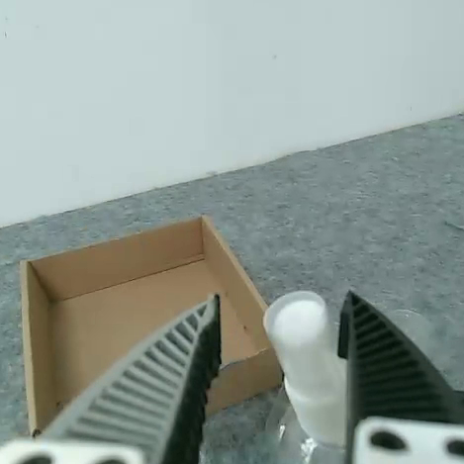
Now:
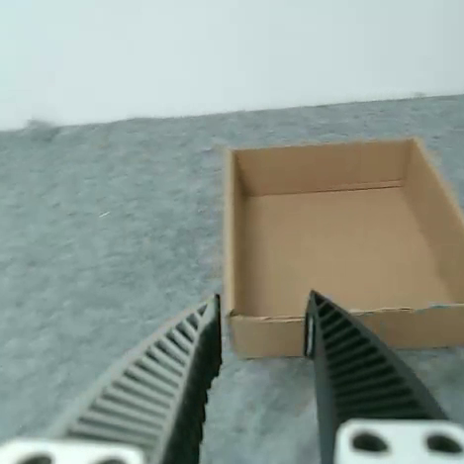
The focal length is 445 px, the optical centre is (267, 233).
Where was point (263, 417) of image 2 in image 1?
out of view
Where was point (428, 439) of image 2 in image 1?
on the gripper
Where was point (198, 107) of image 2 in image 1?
out of view
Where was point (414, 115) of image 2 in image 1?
[209, 192]
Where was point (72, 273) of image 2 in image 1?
out of view
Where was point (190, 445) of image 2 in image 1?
on the gripper
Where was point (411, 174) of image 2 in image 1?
[207, 247]
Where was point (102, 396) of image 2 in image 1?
on the gripper
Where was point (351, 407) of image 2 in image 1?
on the gripper
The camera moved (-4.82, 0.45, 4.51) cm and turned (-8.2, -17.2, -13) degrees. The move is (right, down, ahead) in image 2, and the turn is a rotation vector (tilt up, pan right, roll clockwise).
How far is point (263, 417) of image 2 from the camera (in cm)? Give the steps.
Same point in image 1: out of view, so can't triangulate
Depth ≈ 26.1 cm
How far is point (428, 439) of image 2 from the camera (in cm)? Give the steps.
Same point in image 1: it moves with the camera, so can't triangulate
Depth ≈ 7.8 cm
